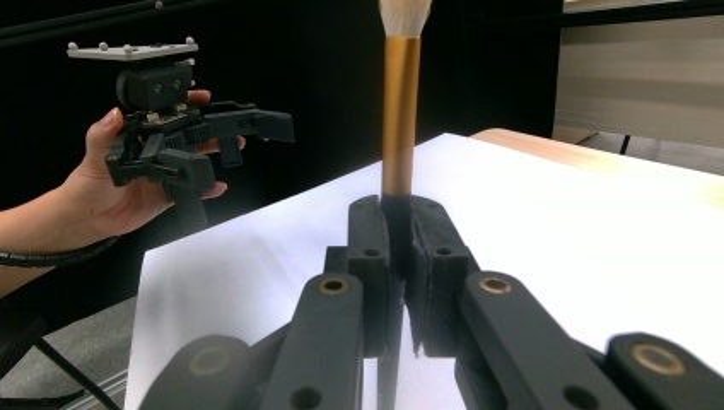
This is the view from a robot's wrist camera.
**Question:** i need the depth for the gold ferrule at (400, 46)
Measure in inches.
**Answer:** 2.8

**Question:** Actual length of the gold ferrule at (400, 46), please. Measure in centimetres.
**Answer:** 3.2

